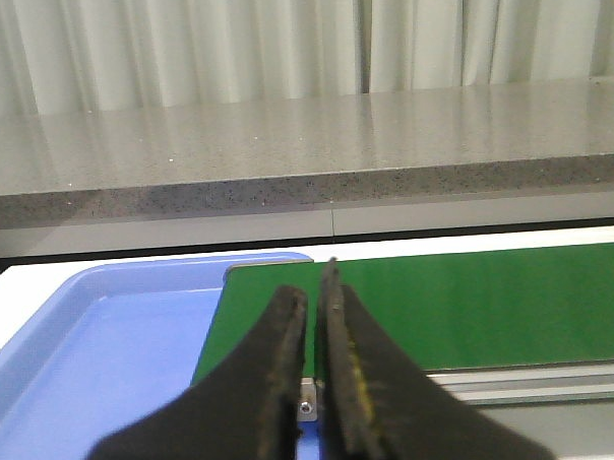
i need the depth for the surface at (282, 57)
In centimetres, please. Reply in plain English.
108.7 cm, roughly.
Taking 80 cm as the threshold, is the surface at (33, 45) beyond it from the camera? Return a boolean.
true
What's the length of the vector from the surface at (74, 241) to the surface at (282, 57) (centimetres)? Reply in plain English.
~64.6 cm
Length of the straight line joining the surface at (33, 45) and the surface at (211, 25) (centimetres)? Reply in plain English.
37.9 cm
Check whether the distance from the camera to the surface at (211, 25) exceeds 210 cm. Return a boolean.
false
depth of the surface at (443, 21) relative to the surface at (74, 241), how much more
In centimetres, please. Reply in plain English.
It's 42.5 cm farther away.
Camera-to-surface at (349, 328) range (centimetres)? Reply in plain English.
It's about 9.4 cm away.
